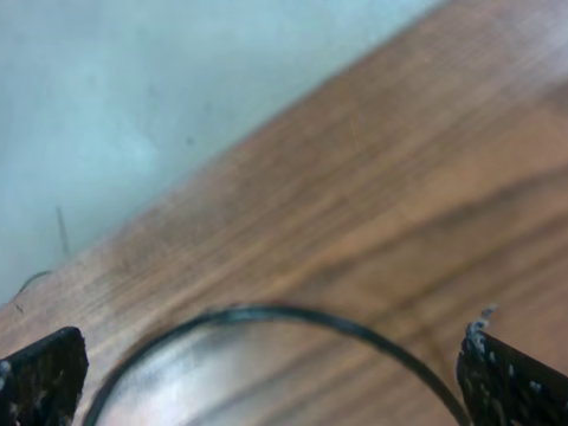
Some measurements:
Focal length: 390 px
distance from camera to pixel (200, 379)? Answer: 14.6 centimetres
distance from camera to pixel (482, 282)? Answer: 15.4 centimetres
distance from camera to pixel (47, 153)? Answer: 14.1 centimetres
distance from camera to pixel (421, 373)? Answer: 15.4 centimetres
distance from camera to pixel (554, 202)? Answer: 15.5 centimetres
